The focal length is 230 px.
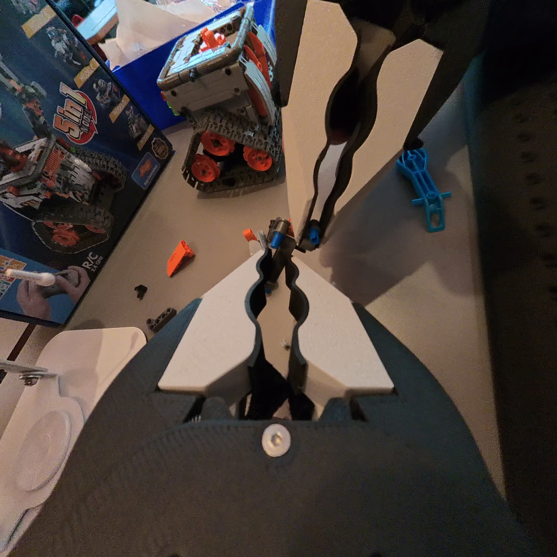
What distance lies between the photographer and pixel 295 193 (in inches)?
4.80

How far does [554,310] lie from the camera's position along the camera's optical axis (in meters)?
0.130

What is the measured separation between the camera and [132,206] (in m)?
0.352

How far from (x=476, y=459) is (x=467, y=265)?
0.540 feet

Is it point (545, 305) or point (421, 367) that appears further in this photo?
point (545, 305)

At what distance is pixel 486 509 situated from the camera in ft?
0.142

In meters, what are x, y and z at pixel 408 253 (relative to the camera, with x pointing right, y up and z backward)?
(0.107, 0.020, -0.192)

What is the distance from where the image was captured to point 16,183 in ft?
0.808

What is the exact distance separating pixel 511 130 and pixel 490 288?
0.135 meters

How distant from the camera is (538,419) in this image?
116 mm

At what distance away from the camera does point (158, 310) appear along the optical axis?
0.259m

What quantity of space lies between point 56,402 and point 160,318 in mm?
137

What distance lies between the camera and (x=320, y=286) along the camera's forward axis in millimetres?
102

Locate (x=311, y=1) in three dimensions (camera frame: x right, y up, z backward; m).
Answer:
(0.014, 0.116, -0.098)

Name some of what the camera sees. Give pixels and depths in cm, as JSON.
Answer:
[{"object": "blue bin", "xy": [144, 78], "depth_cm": 37.1}, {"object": "blue pin", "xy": [313, 233], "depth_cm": 12.6}, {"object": "pale table", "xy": [211, 217], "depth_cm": 29.6}]

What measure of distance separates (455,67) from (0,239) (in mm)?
395

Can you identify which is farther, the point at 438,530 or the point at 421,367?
the point at 421,367

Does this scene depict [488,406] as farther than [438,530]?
Yes
